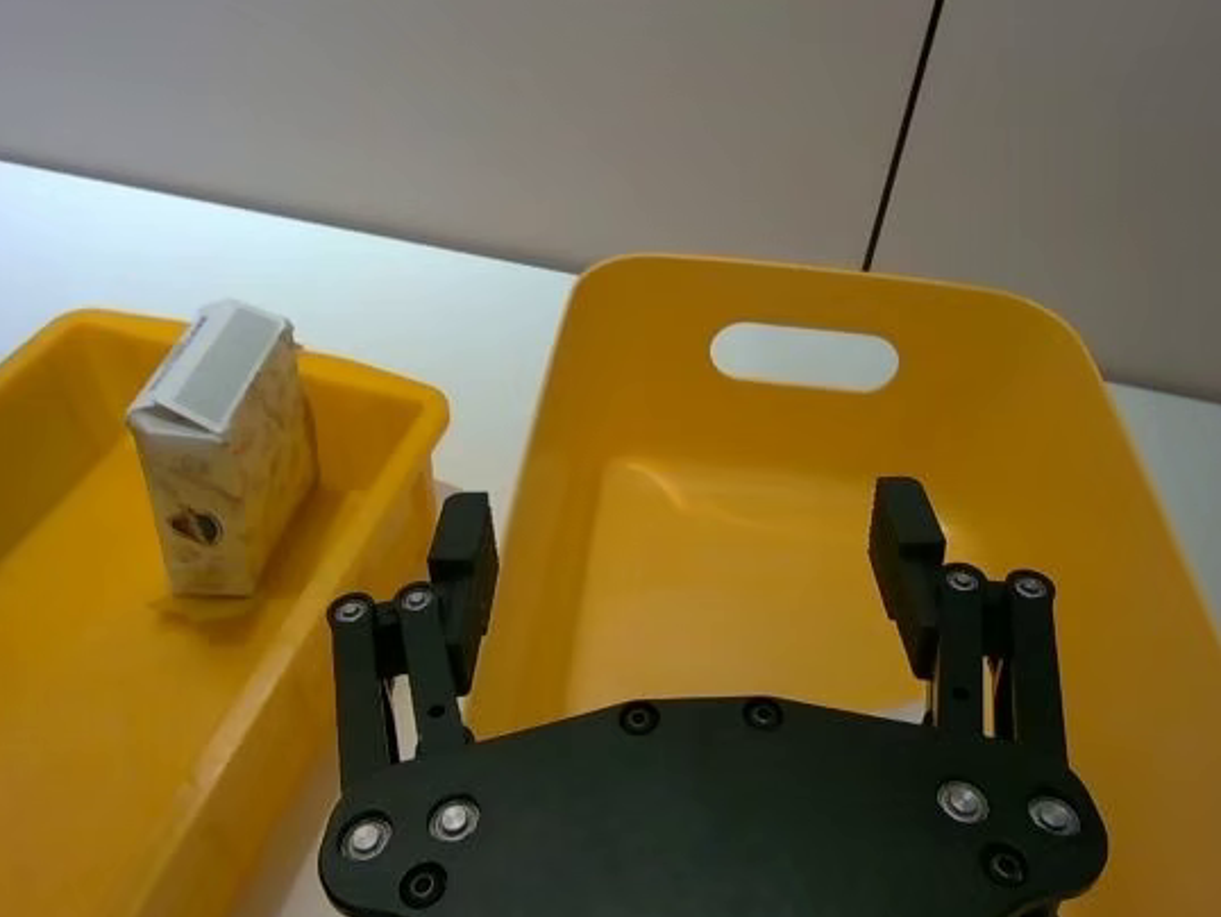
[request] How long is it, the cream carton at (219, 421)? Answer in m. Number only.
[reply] 0.111
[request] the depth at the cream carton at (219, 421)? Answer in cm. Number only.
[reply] 29.4
